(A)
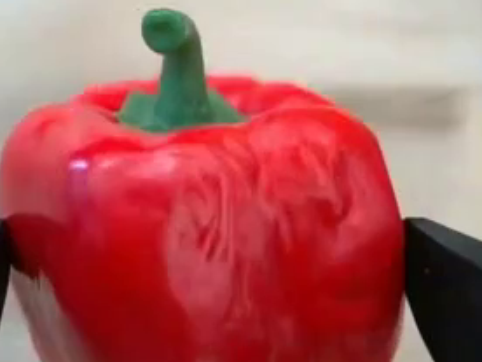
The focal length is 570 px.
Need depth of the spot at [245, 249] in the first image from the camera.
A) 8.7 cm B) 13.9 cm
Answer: A
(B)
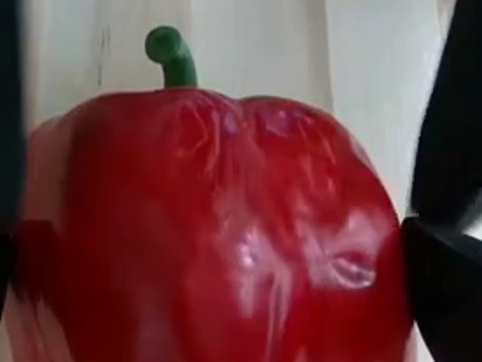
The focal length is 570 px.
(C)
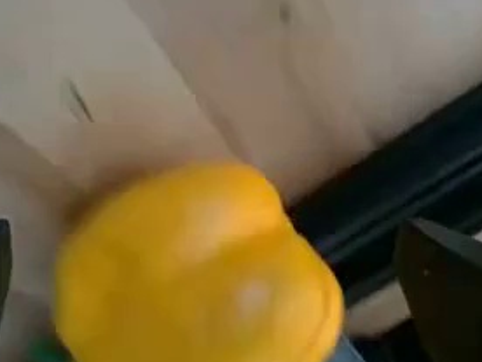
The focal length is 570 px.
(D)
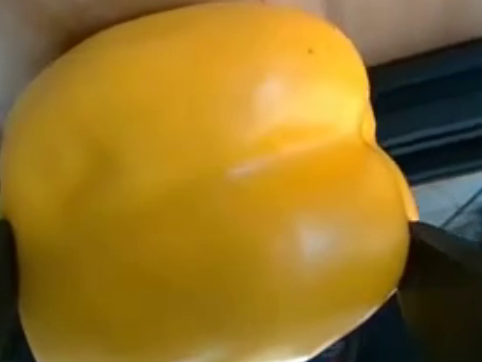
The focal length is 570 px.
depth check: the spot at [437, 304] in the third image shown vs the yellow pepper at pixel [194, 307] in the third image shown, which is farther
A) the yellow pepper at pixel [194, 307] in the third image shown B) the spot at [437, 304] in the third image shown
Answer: A
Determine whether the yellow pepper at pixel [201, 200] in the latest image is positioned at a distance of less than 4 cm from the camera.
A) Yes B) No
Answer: B
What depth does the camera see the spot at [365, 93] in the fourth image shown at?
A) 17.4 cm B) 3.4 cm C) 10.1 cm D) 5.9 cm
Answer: C
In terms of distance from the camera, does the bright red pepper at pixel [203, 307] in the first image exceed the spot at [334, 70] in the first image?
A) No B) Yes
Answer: A
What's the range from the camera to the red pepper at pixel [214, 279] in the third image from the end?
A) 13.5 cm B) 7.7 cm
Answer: B
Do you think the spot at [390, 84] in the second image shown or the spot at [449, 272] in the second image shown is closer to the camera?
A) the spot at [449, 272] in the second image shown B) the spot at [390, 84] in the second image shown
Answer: A
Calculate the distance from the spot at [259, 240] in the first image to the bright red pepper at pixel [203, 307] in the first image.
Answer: 1.3 cm
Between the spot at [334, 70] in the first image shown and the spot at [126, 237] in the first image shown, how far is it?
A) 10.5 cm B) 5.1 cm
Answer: A
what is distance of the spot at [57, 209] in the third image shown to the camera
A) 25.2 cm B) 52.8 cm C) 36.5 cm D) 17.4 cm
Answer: D
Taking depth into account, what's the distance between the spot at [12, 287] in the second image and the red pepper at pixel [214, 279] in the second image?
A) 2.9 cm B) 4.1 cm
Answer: B
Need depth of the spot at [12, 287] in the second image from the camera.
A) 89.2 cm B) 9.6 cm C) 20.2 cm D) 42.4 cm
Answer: B
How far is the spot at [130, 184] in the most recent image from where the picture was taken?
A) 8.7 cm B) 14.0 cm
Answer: A
